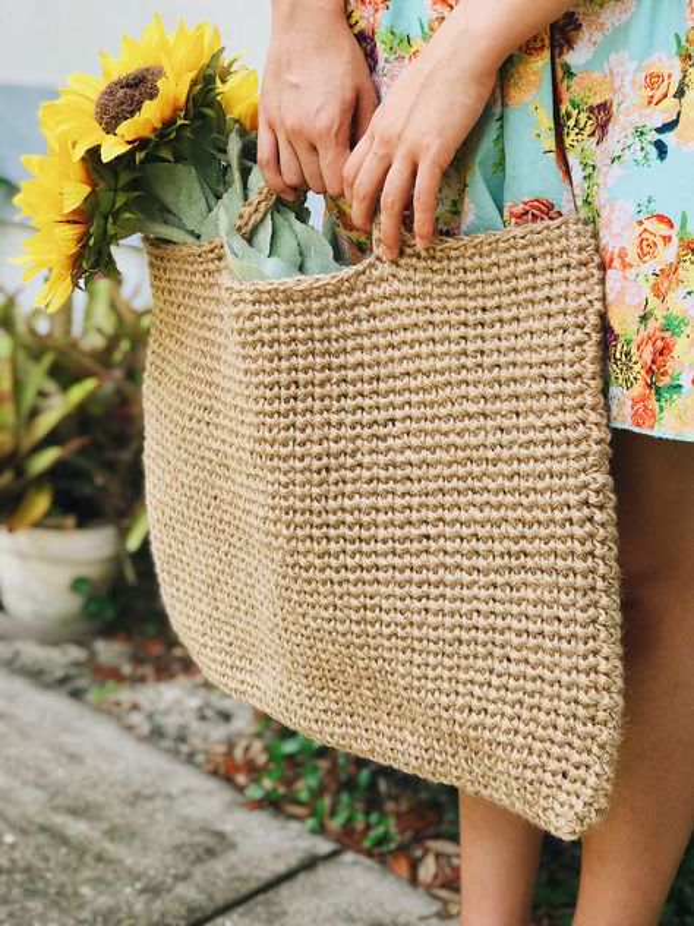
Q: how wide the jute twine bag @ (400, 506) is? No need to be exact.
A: Approximately 33 centimeters.
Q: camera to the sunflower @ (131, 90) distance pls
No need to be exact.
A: Approximately 123 centimeters.
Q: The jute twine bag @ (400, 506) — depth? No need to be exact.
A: Approximately 118 centimeters.
